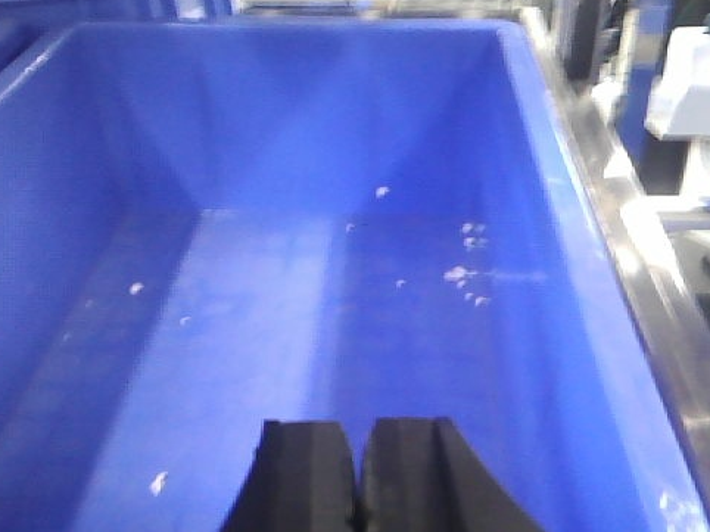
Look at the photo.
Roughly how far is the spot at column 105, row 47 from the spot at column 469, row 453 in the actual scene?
about 55.1cm

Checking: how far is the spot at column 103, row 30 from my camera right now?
about 56.6cm

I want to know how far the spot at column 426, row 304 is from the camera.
about 54.7cm

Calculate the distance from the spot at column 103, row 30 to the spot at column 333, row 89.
about 17.9cm

